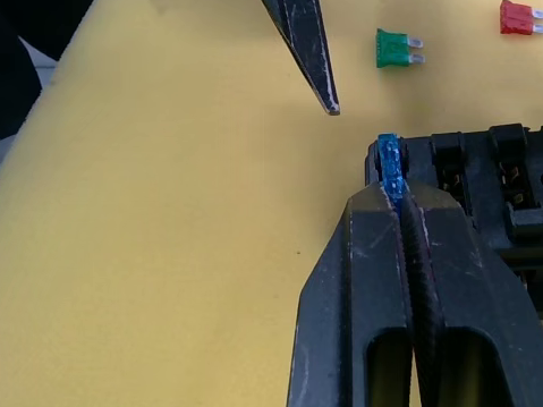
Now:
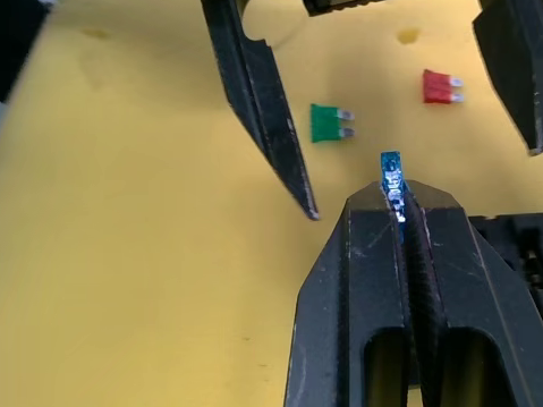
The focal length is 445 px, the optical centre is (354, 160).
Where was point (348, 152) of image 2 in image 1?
[416, 79]
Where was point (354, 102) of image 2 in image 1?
[424, 32]
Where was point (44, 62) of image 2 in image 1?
out of view
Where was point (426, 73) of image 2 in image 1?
[505, 3]
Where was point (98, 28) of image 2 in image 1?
out of view
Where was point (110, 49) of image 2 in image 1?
out of view
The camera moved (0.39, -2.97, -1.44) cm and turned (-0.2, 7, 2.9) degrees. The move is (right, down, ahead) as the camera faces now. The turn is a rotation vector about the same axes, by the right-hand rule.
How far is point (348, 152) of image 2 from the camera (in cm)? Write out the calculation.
Match in image 1: (416, 79)
Lens distortion: small
With the camera's turn undone = (416, 79) rotated by (0.2, -7, -2.9) degrees = (357, 76)
Parallax in y = 76 - 152 = -76 px
Pixels from centre = 76 - 160 = -84 px
Depth = (focal length * move down - pixels from centre * move ahead) / parallax = (445 * (-2.97) - (-84) * (-1.44)) / (-76) = (-1321.65 - 120.96) / (-76) = -1442.61 / (-76) = 19.0 cm
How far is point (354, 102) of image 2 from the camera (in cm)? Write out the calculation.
Match in image 1: (424, 32)
Lens distortion: small
With the camera's turn undone = (424, 32) rotated by (0.2, -7, -2.9) degrees = (363, 30)
Parallax in y = 30 - 102 = -72 px
Pixels from centre = 30 - 160 = -130 px
Depth = (focal length * move down - pixels from centre * move ahead) / parallax = (445 * (-2.97) - (-130) * (-1.44)) / (-72) = (-1321.65 - 187.2) / (-72) = -1508.85 / (-72) = 21.0 cm
